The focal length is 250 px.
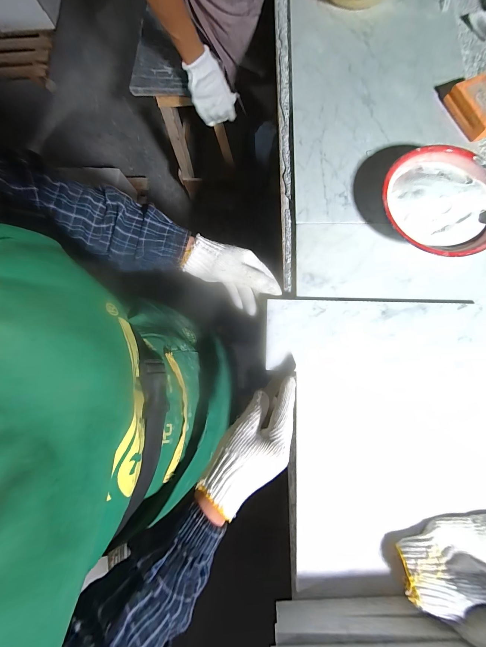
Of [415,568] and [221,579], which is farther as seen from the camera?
[221,579]

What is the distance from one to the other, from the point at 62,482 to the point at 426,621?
423mm

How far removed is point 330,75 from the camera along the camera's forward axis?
39.3cm

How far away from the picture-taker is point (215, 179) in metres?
1.089

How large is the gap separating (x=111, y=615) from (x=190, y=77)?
85.9 cm

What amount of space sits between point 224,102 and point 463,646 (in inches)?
37.64

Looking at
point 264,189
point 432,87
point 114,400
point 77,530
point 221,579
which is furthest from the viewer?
point 221,579

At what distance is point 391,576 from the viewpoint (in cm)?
35.2

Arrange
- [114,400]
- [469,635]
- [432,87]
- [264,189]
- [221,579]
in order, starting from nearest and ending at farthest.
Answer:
[114,400]
[469,635]
[432,87]
[264,189]
[221,579]

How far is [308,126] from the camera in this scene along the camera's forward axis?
15.24 inches

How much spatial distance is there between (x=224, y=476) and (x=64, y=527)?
0.160 metres

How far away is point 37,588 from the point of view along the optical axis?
0.146 meters

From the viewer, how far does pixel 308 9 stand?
1.332ft

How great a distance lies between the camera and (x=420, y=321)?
357 mm

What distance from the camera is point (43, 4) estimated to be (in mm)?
1190

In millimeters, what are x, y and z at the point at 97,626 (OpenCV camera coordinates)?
(-114, 233, 238)

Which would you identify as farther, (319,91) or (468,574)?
(319,91)

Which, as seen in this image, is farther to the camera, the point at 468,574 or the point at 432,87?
the point at 432,87

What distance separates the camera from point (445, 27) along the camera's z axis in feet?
1.263

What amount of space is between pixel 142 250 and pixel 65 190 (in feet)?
0.321

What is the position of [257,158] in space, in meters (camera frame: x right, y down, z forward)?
(0.059, -0.687, 0.946)

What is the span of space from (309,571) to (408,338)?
12.95 inches

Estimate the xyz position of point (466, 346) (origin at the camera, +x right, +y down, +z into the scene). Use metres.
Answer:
(0.310, 0.024, 0.351)
